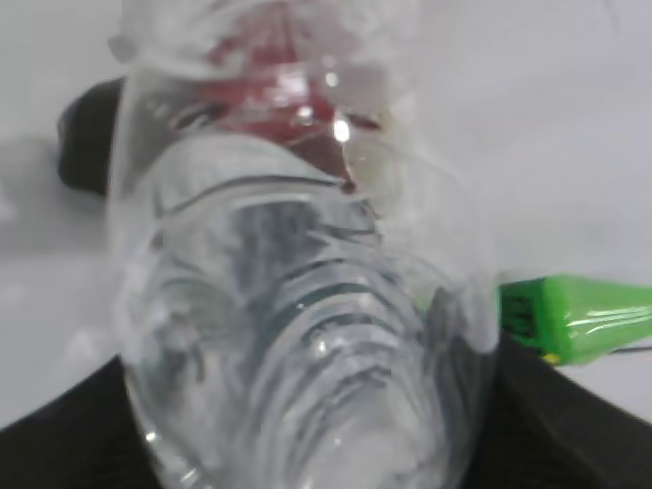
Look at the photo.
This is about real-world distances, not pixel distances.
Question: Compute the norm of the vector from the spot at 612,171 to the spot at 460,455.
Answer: 34.3cm

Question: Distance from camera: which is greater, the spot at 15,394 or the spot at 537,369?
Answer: the spot at 15,394

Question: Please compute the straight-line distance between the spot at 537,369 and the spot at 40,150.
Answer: 23.8cm

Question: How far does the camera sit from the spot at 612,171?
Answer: 37.6cm

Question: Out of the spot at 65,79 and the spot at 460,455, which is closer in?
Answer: the spot at 460,455

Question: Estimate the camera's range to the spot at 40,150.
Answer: 23.8cm

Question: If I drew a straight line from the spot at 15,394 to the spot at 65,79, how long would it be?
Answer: 15.4cm

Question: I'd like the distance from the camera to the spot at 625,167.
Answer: 37.7cm

